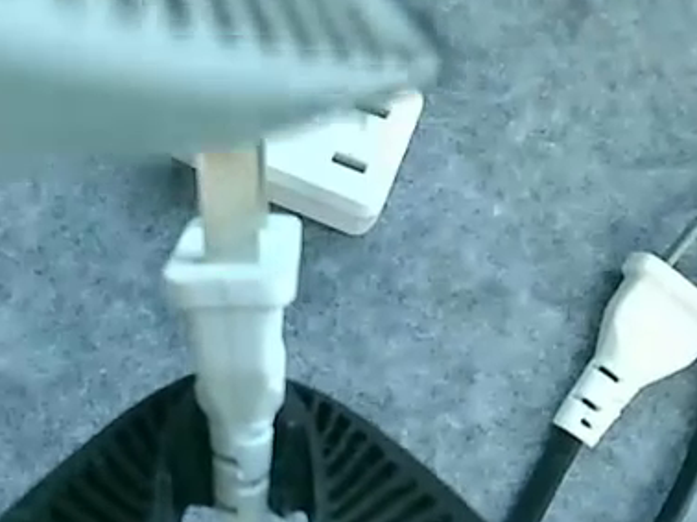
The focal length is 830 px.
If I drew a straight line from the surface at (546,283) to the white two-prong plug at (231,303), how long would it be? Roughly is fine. Best guess: 0.09m.
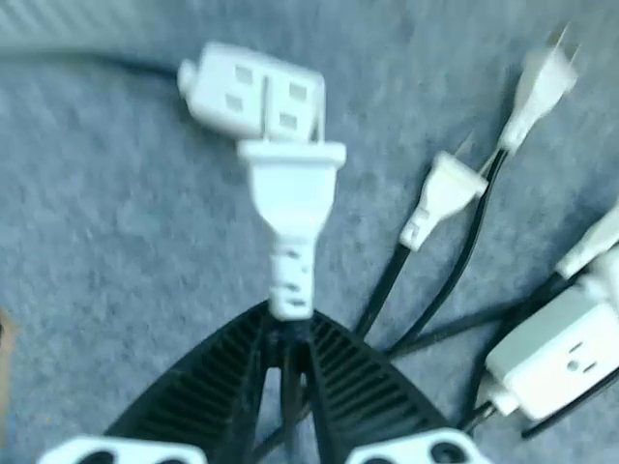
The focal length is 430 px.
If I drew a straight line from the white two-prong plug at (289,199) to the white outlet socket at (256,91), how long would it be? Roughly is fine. Best guess: 0.07m.
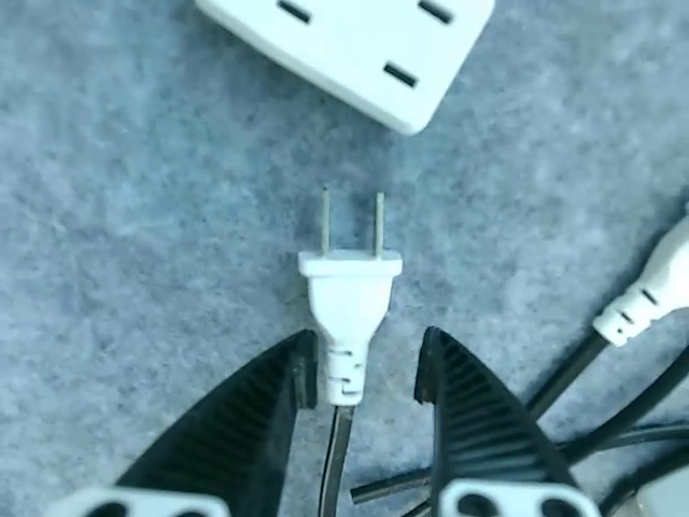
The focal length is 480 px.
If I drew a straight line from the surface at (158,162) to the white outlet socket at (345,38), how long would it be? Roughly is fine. Best guess: 0.05m.
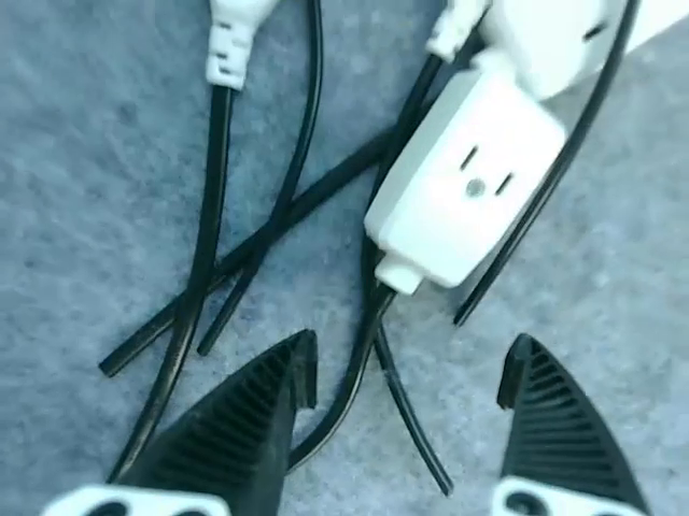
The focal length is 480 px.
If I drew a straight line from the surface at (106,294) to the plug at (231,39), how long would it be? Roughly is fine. Best guess: 0.08m.
